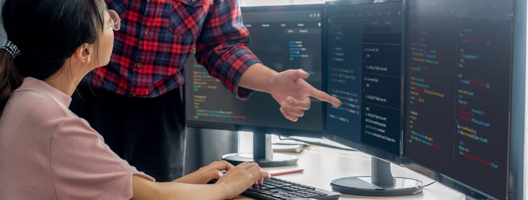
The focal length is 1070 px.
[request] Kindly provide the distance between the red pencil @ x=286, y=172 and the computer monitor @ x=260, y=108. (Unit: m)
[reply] Approx. 0.23 meters.
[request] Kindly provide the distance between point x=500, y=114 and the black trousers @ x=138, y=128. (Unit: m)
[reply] Approx. 1.10 meters.
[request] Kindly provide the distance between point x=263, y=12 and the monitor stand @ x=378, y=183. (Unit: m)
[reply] Approx. 0.63 meters.
